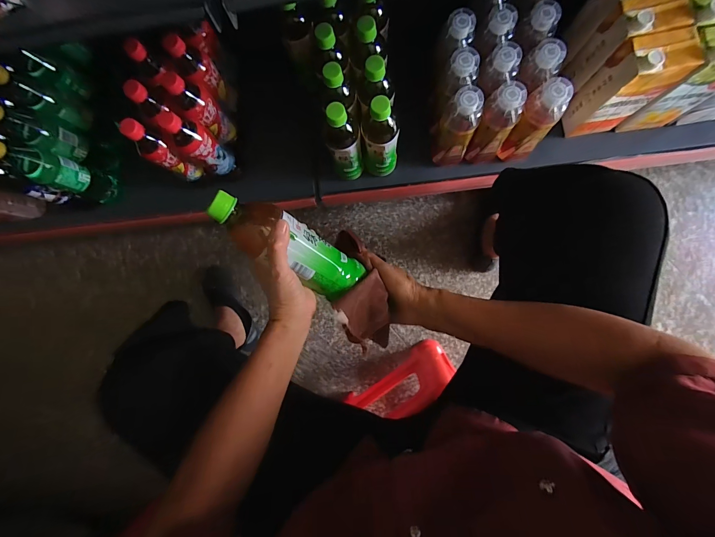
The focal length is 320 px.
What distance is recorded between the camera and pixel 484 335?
0.358m

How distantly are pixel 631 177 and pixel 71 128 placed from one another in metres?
1.016

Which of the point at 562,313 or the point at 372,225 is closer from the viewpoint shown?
the point at 562,313

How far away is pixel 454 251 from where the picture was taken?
830 mm

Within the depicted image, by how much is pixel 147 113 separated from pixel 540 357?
2.503 feet

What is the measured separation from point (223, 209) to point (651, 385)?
39.4 centimetres

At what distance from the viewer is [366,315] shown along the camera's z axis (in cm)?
39.5

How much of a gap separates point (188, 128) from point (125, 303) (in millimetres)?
648

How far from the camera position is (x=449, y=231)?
32.84 inches

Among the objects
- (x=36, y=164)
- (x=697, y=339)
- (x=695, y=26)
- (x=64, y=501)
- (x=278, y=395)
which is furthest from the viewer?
(x=64, y=501)

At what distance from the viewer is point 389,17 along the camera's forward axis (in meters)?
0.587

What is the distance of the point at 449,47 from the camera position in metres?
0.554

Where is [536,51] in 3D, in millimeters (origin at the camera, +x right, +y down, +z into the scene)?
(296, -360, 523)

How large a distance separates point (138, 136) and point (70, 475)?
3.264ft

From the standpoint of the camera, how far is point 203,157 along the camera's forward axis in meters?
0.601

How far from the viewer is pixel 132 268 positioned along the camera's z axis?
0.959 m

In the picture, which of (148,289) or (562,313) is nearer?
(562,313)

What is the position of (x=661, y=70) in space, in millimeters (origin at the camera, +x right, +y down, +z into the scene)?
(468, -305, 486)

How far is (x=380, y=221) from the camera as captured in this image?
2.783 ft

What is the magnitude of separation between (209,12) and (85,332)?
42.93 inches

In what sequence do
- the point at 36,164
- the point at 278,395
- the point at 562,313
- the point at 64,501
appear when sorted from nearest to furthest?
the point at 562,313, the point at 278,395, the point at 36,164, the point at 64,501

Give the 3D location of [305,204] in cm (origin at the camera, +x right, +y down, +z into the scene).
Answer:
(-11.5, -14.4, 70.5)

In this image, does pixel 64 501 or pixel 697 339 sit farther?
pixel 64 501
